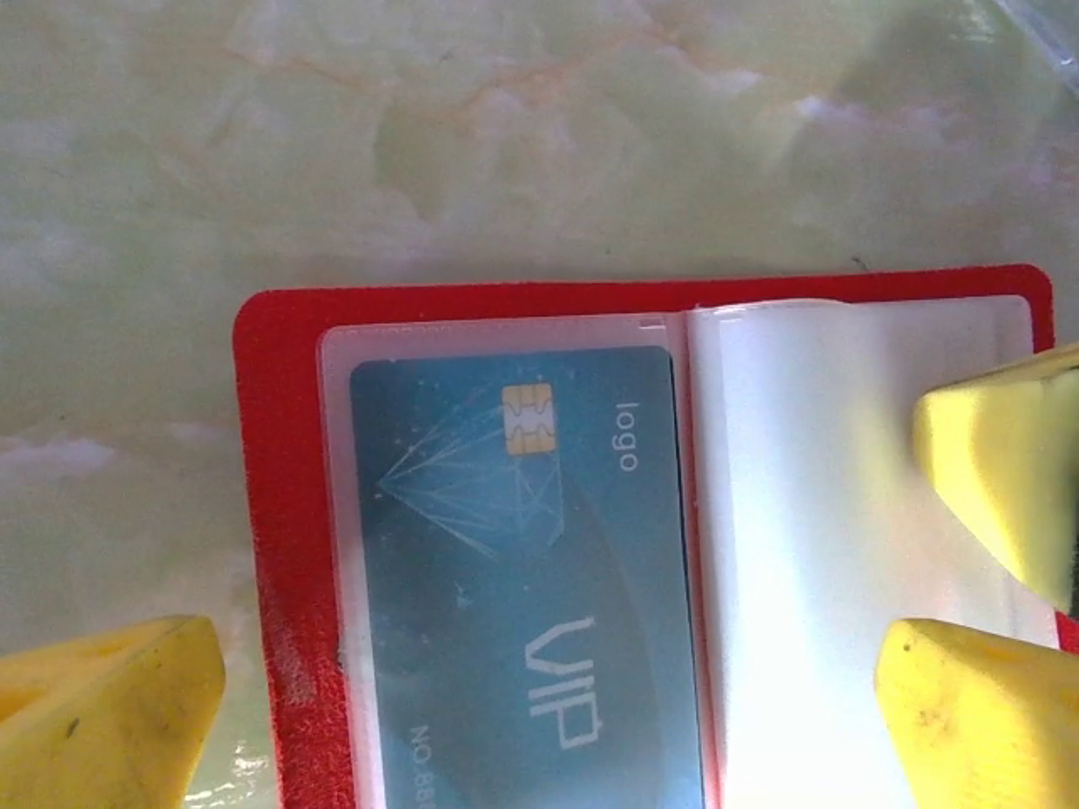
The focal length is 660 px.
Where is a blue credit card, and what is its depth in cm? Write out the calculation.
Location: (523, 489)
Edge pixels: (367, 596), (685, 574)
Apparent size = √((685 − 367)² + (596 − 574)²) = 319 px
Real size ≈ 5.3 cm
Depth = focal length × real size / apparent size = 660 × 5.3 / 319 = 11.0 cm
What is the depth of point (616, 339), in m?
0.11
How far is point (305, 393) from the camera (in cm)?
9.8
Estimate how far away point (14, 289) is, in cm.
10.0
